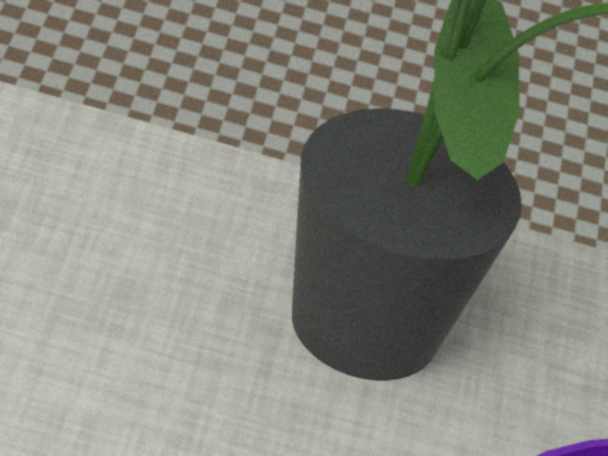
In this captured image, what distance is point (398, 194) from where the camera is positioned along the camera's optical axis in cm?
81.4

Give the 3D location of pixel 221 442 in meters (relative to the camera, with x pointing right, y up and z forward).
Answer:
(-0.029, -0.077, 0.807)

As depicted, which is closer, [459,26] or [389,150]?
[459,26]

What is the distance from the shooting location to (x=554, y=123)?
248.9 centimetres

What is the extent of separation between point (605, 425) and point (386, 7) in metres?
1.762

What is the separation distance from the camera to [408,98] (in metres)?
2.467

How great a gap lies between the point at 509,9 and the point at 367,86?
0.264 m

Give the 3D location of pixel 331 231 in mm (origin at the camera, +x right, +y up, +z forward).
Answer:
(10, -1, 799)

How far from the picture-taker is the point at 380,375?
2.774ft

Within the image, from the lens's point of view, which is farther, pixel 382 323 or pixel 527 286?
pixel 527 286

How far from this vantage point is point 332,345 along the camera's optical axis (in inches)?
33.01

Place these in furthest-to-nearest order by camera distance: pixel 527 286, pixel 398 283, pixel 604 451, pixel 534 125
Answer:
pixel 534 125 > pixel 527 286 > pixel 398 283 > pixel 604 451

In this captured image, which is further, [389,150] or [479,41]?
[389,150]

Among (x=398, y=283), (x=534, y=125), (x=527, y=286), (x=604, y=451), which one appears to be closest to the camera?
(x=604, y=451)

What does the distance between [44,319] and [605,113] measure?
1.753 meters

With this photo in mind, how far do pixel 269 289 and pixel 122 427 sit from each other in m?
0.100

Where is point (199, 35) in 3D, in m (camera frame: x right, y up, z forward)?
(-0.114, 0.211, 2.470)

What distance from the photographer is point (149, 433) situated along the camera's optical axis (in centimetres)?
80.3

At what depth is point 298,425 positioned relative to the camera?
82.2 cm

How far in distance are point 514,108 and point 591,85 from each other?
1803 mm

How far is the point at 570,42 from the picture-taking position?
2615mm

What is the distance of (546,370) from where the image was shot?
0.872 meters

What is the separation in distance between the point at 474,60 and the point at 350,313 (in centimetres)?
10.7
